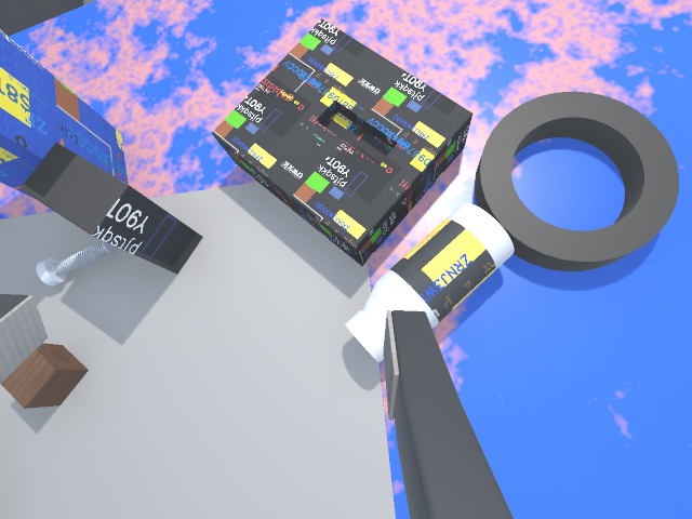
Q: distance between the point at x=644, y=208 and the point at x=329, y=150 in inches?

7

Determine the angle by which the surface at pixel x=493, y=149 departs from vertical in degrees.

90

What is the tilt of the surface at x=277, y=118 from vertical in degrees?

90

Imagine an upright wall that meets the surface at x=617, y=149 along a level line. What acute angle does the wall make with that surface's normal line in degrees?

90

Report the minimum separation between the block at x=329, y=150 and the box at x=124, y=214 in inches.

2

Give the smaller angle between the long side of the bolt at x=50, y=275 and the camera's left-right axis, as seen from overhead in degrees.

23

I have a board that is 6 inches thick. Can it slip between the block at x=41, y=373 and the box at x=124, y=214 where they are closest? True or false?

false

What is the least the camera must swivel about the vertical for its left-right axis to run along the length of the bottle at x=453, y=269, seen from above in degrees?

41

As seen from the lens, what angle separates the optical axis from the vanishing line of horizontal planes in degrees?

73

